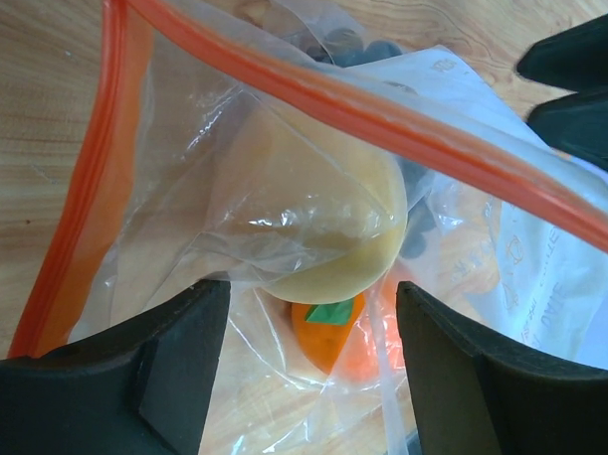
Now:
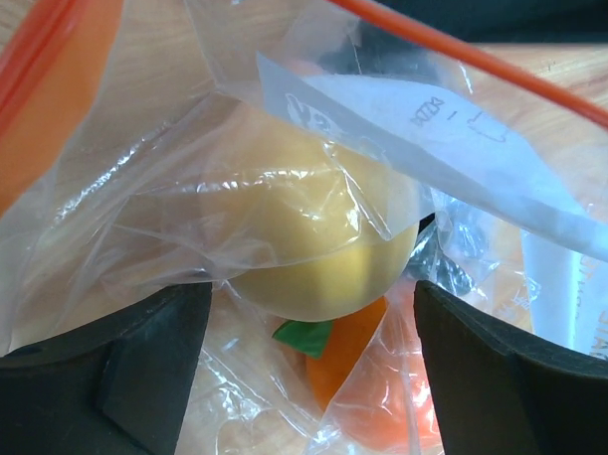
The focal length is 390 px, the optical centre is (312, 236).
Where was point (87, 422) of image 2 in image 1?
on the gripper
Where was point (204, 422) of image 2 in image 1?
hidden
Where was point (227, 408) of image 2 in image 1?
hidden
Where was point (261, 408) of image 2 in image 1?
hidden
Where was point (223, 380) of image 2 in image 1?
hidden
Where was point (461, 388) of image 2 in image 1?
on the gripper
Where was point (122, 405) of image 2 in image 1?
on the gripper
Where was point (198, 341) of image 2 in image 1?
on the gripper
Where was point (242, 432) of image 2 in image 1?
hidden
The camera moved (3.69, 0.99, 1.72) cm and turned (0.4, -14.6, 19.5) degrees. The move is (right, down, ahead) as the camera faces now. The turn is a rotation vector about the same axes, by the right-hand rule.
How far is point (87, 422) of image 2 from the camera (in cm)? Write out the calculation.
In image 1: it moves with the camera, so can't triangulate
Estimated depth: about 7.0 cm
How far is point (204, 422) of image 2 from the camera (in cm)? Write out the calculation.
In image 1: hidden, so can't triangulate
Estimated depth: about 17.1 cm
